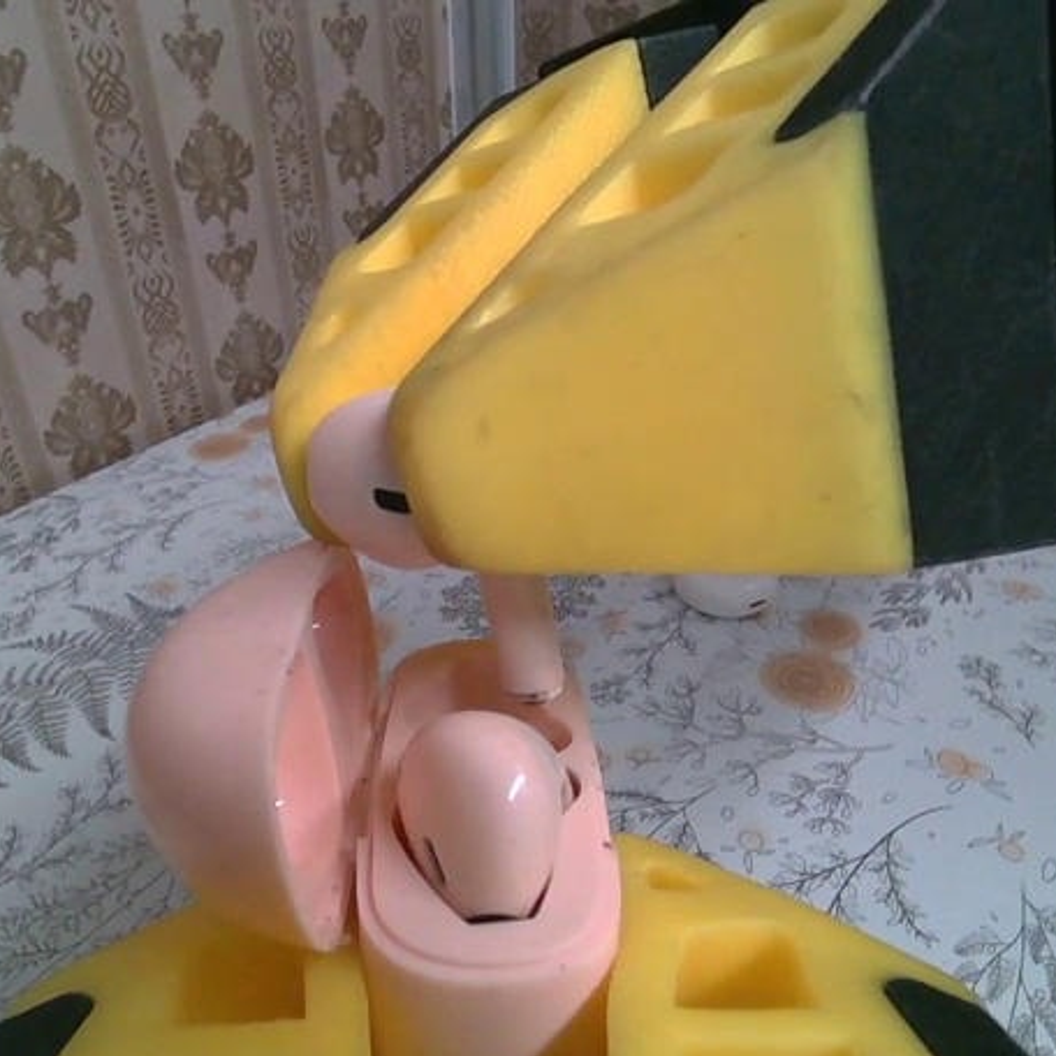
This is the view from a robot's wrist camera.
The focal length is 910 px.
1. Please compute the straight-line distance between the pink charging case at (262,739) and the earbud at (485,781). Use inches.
0.6 in
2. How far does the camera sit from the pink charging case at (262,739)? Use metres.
0.059 m
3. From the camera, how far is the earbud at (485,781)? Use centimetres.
6.5 cm
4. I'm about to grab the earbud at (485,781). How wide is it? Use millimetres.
12 mm
